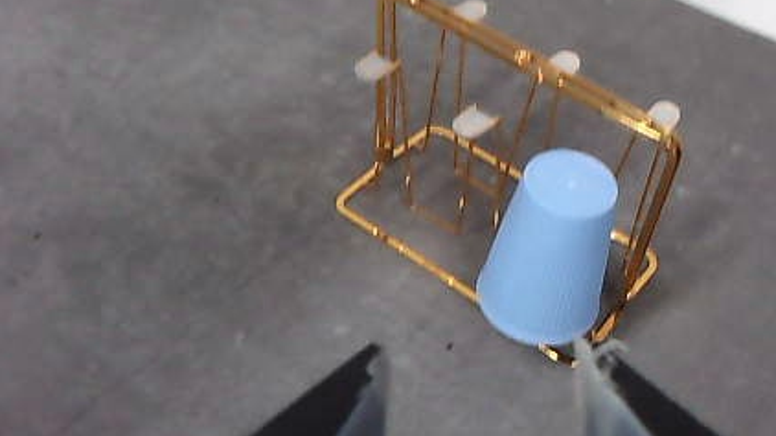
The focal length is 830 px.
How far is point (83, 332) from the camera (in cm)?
53.2
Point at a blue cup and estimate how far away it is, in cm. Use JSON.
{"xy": [539, 284], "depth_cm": 48.9}
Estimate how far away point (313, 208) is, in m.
0.628
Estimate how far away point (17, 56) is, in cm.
69.7
